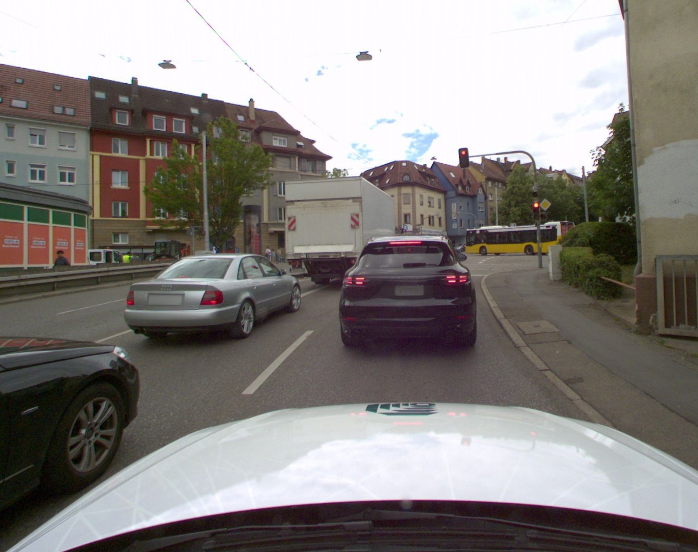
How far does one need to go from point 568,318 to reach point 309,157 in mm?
53730

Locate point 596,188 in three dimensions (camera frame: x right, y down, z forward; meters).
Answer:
(9.90, -3.41, 15.81)

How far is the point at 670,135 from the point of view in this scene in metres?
5.53

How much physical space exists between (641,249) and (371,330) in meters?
4.18

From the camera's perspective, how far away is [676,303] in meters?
5.56

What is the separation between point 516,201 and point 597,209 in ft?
158

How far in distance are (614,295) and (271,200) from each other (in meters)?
49.2

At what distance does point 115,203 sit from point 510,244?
43.4 m

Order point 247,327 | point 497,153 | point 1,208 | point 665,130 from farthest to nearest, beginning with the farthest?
1. point 497,153
2. point 1,208
3. point 247,327
4. point 665,130

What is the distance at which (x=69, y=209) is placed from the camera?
62.6 ft

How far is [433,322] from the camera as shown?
5618 mm

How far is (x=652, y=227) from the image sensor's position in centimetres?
577

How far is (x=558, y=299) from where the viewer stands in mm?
8902

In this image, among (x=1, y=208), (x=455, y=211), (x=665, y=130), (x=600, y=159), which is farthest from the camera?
(x=455, y=211)

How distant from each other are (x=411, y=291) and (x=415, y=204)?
6439 centimetres

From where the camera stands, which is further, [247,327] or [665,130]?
[247,327]

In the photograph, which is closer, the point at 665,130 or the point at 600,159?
the point at 665,130

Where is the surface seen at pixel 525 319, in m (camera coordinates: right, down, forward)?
(3.14, 0.75, 7.29)

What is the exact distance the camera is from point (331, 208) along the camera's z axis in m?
13.5

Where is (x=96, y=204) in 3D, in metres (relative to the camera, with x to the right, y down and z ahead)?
(-25.11, -7.31, 45.60)

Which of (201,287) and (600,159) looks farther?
(600,159)

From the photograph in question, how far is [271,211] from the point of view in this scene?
177 ft

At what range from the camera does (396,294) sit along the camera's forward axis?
5.71 metres
